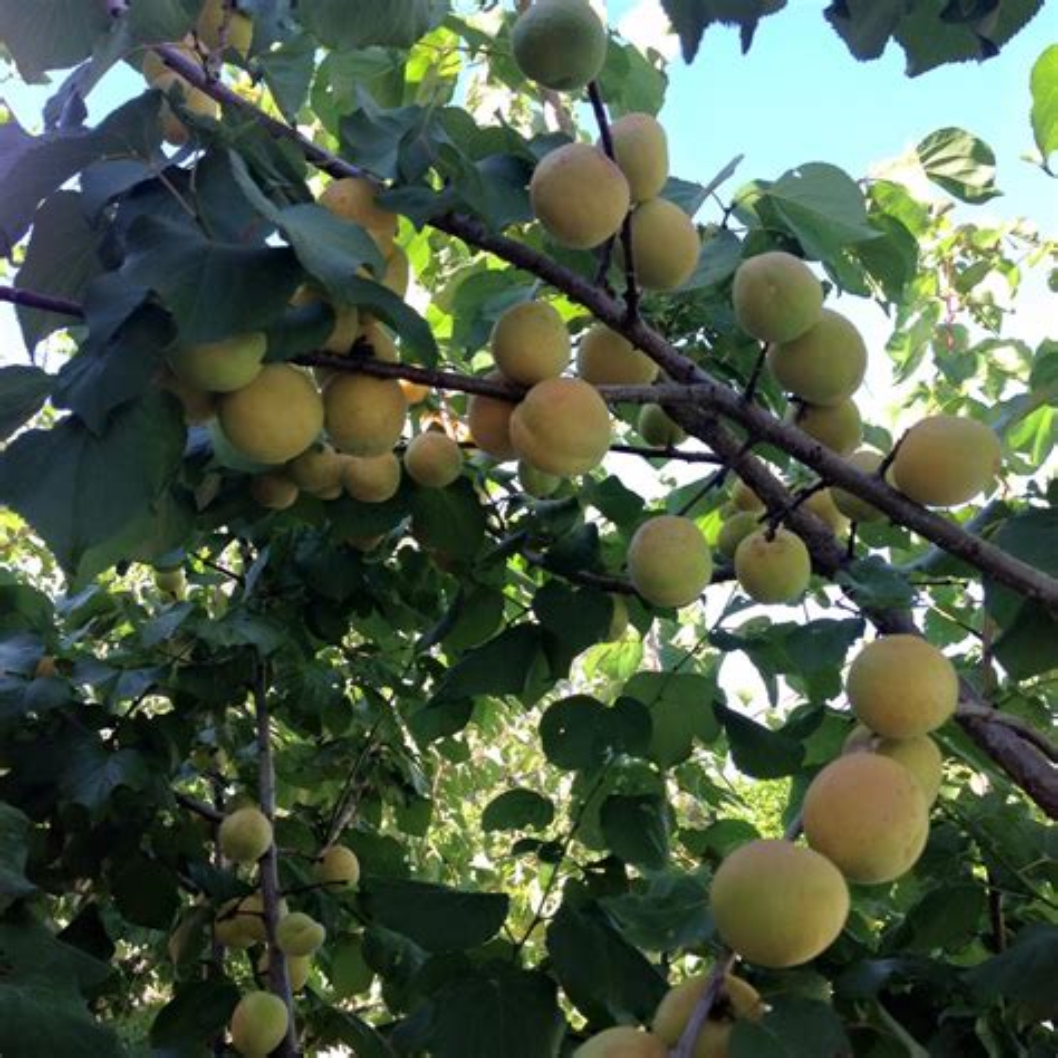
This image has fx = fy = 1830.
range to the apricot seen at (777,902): 625 millimeters
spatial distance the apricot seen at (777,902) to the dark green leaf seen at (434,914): 243 millimeters
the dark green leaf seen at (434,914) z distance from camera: 827 millimeters
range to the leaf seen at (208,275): 659 millimeters
